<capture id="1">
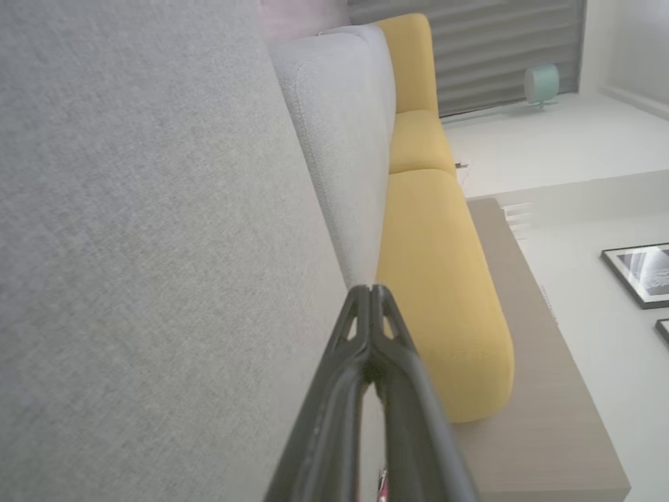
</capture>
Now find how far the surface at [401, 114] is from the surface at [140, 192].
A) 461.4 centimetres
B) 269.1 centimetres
B
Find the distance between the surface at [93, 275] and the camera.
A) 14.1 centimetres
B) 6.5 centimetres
A
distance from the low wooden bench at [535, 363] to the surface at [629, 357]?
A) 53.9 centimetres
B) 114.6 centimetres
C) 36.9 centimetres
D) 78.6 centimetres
A
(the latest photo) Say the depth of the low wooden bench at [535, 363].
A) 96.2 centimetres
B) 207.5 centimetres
A
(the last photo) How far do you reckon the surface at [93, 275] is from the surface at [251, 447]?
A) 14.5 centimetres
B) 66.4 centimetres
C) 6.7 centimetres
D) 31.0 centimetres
A
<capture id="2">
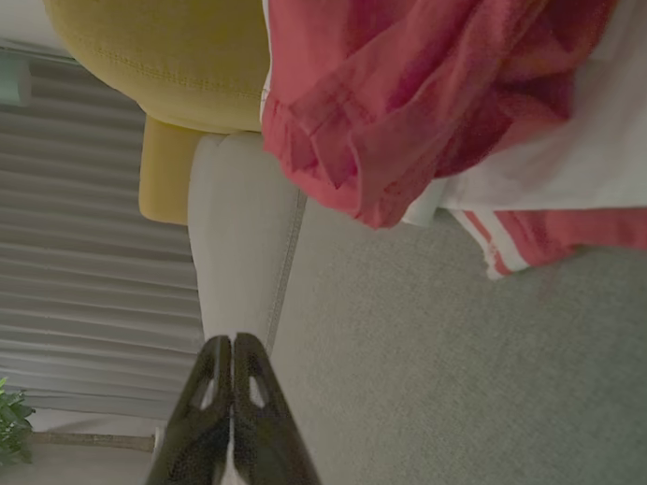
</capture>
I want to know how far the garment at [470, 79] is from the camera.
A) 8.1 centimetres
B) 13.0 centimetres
B
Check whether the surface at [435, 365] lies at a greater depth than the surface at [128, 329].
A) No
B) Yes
A
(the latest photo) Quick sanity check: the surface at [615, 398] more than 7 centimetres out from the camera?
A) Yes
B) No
A
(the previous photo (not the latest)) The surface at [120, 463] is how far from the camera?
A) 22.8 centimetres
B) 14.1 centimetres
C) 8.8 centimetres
B
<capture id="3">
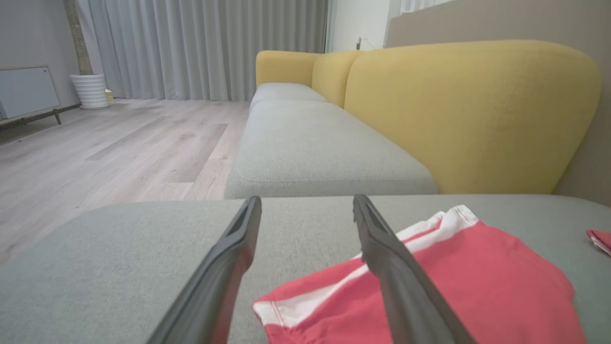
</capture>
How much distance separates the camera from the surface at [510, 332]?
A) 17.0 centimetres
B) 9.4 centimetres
A
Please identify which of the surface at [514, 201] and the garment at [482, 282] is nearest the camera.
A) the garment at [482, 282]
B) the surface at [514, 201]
A
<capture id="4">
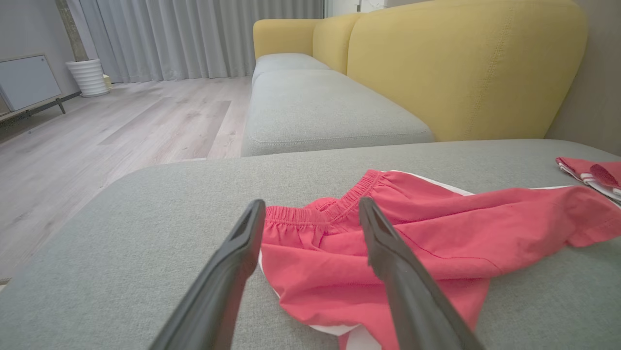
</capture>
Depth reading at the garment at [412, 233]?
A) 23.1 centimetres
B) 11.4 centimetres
A
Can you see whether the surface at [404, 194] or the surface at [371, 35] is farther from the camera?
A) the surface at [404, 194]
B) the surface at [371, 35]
B
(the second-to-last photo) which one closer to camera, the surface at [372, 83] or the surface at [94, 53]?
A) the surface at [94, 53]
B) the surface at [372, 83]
B
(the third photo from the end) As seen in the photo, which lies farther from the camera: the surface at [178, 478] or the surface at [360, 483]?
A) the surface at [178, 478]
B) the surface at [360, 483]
B
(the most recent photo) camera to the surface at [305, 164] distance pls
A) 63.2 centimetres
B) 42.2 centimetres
B
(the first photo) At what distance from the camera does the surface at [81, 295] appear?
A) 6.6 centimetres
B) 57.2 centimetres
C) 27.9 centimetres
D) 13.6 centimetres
D
